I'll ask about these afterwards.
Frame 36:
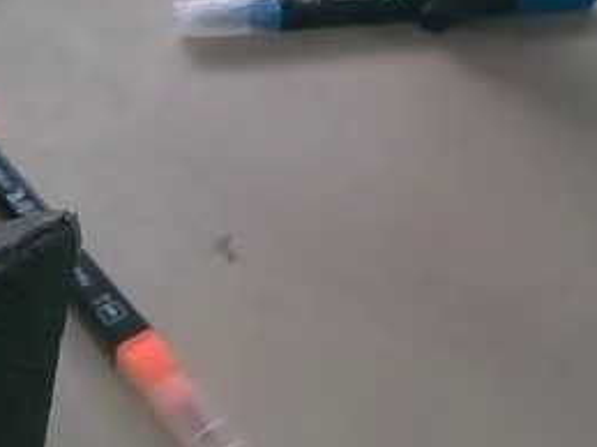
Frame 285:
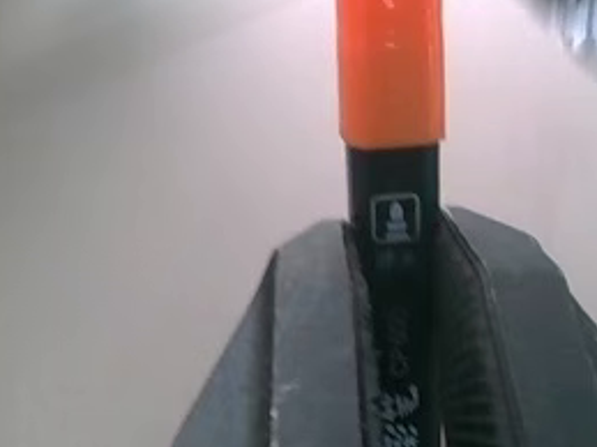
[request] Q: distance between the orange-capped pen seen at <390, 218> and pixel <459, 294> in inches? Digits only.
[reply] 0.5
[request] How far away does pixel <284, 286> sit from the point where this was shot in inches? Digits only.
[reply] 3.3
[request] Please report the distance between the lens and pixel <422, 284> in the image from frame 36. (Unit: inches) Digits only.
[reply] 8.6
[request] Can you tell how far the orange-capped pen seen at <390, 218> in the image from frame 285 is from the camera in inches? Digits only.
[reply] 3.6
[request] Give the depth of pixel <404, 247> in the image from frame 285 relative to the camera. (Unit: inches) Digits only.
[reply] 3.6
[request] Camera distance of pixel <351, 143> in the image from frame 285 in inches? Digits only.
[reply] 3.6
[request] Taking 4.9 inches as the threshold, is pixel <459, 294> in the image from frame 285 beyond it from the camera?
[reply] no
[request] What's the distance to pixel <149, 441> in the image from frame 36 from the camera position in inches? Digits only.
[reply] 7.2
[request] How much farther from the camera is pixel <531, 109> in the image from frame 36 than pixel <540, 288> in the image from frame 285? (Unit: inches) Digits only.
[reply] 7.5
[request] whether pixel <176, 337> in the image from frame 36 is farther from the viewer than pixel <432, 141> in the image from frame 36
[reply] no
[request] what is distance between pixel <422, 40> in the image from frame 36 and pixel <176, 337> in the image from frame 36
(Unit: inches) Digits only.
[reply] 5.4
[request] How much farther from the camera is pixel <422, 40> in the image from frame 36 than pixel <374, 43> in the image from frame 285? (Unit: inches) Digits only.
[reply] 7.8
